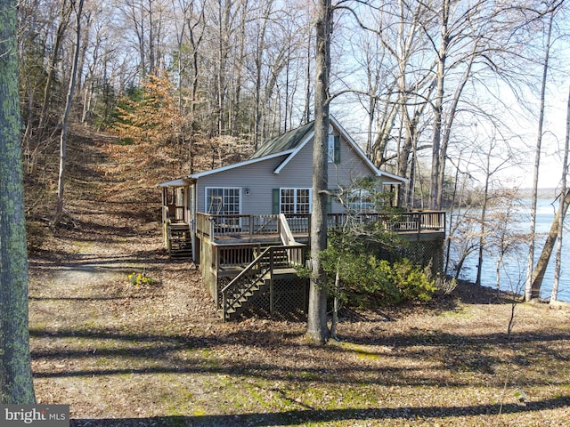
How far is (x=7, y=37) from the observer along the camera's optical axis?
4.12 metres

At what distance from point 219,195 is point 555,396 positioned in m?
12.1

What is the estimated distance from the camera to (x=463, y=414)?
6164mm

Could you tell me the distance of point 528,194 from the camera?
17.7 meters

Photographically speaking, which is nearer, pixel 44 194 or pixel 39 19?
pixel 44 194

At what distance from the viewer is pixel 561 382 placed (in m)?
7.44

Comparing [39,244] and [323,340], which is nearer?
[323,340]

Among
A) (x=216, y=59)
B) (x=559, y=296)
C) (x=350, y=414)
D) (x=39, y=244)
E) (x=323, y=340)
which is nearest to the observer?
(x=350, y=414)

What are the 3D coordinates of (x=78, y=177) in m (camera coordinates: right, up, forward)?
(-14.82, 2.59, 25.14)

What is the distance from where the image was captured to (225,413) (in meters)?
5.68

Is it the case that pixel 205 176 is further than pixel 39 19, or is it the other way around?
pixel 39 19

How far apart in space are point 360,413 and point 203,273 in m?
8.03

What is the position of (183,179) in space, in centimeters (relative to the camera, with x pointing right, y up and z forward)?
(-428, 145, 1482)

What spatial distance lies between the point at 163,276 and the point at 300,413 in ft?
27.1

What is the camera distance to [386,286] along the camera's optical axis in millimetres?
8438

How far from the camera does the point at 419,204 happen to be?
110 feet

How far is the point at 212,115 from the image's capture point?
26.9 meters

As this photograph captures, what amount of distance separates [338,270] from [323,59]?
198 inches

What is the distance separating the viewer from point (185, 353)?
24.6ft

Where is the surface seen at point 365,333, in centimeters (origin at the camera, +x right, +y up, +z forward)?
(222, -331, 965)

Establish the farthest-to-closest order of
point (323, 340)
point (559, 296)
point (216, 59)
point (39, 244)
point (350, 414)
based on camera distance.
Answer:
point (216, 59) > point (559, 296) > point (39, 244) > point (323, 340) > point (350, 414)

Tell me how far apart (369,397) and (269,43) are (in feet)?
82.7

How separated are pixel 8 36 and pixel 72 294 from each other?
801 centimetres
